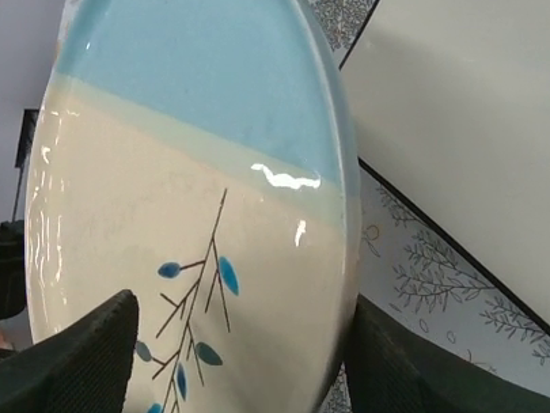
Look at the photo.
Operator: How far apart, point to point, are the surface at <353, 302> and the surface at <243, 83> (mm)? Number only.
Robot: 68
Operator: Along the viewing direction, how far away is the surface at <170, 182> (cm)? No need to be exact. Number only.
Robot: 18
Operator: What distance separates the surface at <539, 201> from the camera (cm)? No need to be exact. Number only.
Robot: 20
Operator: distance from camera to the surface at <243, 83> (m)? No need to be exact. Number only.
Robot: 0.15
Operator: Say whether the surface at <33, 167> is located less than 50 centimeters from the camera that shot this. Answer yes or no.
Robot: Yes
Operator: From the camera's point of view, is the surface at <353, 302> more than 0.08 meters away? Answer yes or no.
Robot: Yes
